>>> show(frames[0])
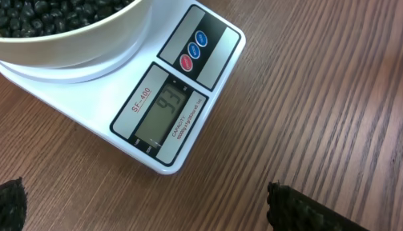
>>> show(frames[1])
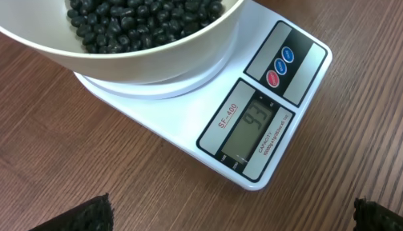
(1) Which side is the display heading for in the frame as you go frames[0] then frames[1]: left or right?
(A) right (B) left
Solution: (A) right
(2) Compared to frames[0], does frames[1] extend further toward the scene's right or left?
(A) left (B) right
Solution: (A) left
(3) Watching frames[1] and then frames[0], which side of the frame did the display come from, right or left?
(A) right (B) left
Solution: (A) right
